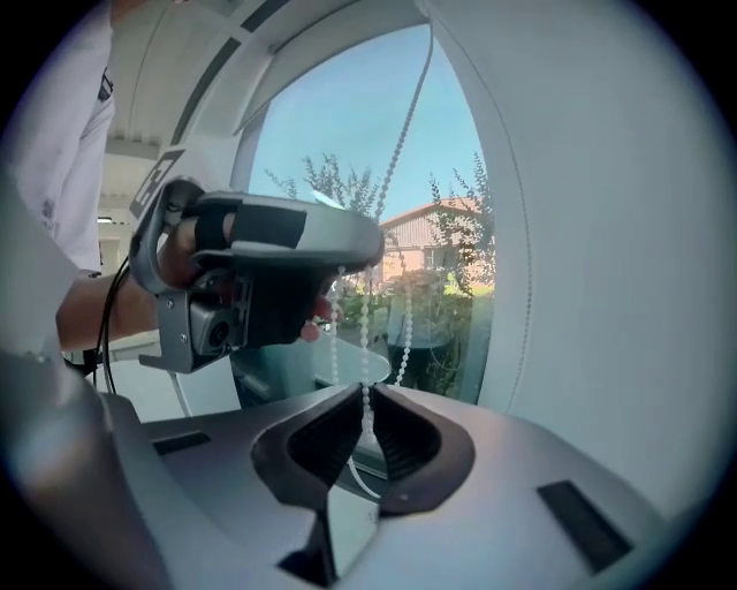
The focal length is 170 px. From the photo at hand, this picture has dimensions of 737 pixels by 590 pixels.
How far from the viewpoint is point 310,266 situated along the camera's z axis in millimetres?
85

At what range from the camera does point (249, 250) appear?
7.0cm

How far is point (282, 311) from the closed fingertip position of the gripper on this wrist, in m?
0.075

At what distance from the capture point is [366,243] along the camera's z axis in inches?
3.49

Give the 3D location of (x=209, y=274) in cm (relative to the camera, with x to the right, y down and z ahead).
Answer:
(-10.6, -1.5, 9.2)

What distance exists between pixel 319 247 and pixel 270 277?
0.058m

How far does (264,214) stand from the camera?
2.74 inches

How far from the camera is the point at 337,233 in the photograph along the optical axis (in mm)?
82

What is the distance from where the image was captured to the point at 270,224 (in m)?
0.071

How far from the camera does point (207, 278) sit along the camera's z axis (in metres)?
0.092

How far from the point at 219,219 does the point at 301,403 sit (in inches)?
4.00

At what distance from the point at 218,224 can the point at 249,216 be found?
0.88 inches

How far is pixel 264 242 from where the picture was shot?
0.072 metres

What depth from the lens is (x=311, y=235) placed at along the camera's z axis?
78mm

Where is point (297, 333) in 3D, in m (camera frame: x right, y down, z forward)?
(-0.057, 0.030, 0.133)

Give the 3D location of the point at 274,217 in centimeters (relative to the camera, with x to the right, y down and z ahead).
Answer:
(-4.4, -3.7, 7.1)

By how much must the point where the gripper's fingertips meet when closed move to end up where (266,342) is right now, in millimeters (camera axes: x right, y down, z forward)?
(-79, -14, 26)

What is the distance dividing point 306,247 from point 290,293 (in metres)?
0.053

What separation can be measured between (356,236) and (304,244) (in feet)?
0.086

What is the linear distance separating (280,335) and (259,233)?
9.2 centimetres
